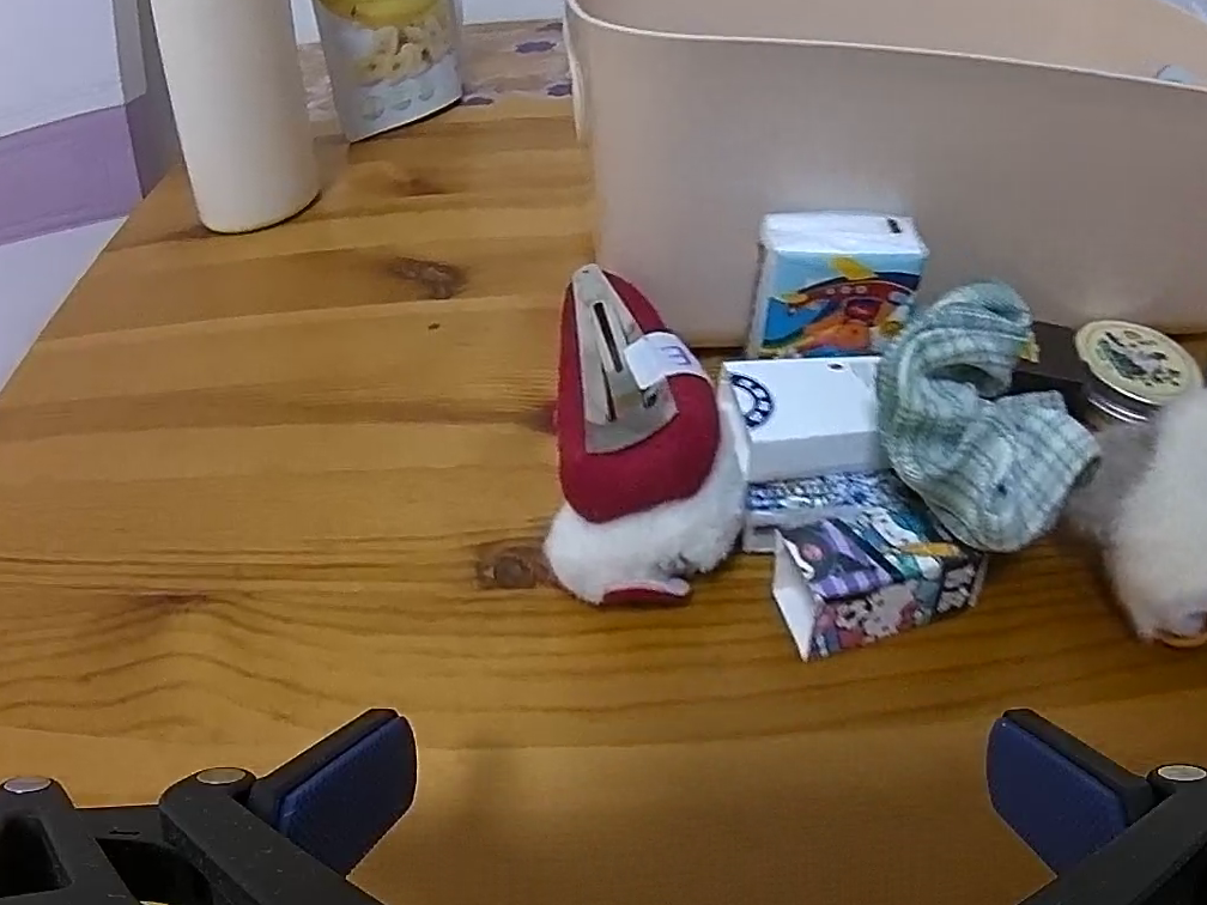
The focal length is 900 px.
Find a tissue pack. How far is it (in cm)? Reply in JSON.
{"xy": [839, 284], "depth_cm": 25.4}
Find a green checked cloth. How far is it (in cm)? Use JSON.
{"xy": [981, 430], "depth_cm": 20.6}
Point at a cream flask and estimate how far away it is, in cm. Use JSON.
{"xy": [226, 47], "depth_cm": 31.0}
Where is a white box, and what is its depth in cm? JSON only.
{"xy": [806, 417], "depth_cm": 23.1}
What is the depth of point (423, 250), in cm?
36.1
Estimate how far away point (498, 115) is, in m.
0.473
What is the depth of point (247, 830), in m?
0.081
